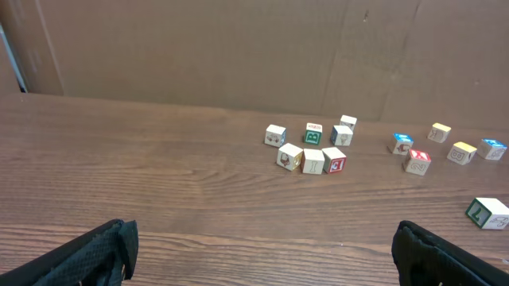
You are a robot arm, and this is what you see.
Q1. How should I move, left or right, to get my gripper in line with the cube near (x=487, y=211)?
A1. right

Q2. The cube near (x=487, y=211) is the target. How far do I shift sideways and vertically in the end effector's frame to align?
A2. right by 30.3 cm and down by 15.5 cm

